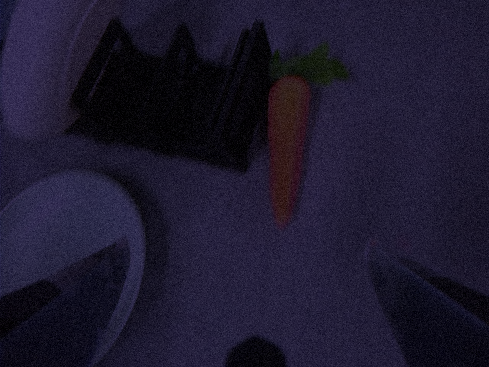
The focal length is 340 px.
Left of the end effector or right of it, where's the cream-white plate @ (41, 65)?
Left.
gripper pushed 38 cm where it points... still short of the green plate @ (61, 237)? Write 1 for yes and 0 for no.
0
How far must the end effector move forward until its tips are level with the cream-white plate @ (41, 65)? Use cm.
17.5 cm.
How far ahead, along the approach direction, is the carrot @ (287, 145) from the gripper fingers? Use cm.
19.2 cm.
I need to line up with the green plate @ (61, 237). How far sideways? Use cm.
20.0 cm left.
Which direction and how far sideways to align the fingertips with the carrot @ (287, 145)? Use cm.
3.5 cm right.
